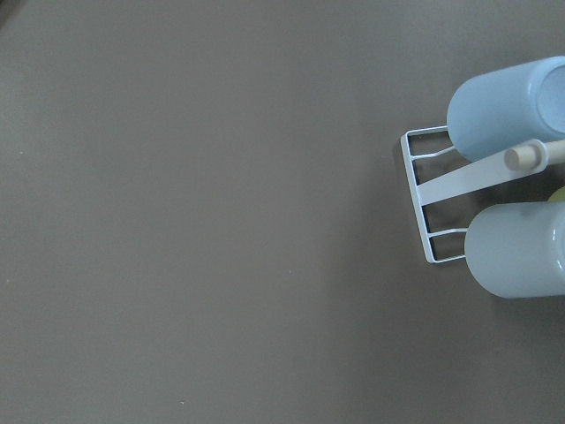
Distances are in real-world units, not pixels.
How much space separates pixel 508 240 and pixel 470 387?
19.2 centimetres

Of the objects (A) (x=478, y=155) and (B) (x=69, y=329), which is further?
(B) (x=69, y=329)

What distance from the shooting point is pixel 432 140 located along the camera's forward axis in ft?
1.38

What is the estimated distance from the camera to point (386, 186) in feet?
1.39

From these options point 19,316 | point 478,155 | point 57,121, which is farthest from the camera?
point 57,121

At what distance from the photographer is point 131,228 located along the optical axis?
388 millimetres

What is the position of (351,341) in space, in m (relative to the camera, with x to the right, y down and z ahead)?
(0.067, 0.124, 0.403)

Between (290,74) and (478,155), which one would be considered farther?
(290,74)

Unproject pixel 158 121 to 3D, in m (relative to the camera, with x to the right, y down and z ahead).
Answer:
(-0.123, -0.092, 0.407)

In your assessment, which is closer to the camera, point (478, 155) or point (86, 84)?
point (478, 155)

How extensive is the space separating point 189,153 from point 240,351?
0.646 feet

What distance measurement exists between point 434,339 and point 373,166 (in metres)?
0.18

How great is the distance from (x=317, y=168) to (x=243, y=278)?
133 millimetres

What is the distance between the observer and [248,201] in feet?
1.33

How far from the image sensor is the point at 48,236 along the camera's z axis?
376mm

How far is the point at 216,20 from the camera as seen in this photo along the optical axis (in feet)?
1.41

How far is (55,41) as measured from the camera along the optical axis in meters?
0.40

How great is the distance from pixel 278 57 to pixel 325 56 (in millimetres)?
50

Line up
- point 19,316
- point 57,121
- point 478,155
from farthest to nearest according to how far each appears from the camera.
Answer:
point 57,121 > point 19,316 > point 478,155

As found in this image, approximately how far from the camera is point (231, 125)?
414 millimetres

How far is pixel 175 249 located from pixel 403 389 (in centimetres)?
26.1

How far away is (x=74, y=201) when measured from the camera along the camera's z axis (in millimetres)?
384

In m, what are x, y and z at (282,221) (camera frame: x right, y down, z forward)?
(0.000, 0.007, 0.409)
